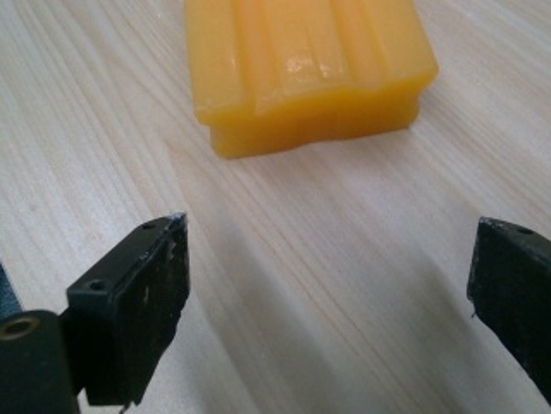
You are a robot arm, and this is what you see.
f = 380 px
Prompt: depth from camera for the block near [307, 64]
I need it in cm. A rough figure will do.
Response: 11 cm.

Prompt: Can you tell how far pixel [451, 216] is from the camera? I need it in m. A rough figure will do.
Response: 0.13 m.

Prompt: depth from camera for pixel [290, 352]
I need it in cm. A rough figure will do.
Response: 12 cm.

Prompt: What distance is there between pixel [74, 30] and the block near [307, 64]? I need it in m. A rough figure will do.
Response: 0.12 m.

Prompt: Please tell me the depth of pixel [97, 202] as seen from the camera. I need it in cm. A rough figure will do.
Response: 14 cm.

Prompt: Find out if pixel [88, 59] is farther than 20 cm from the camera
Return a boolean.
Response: False

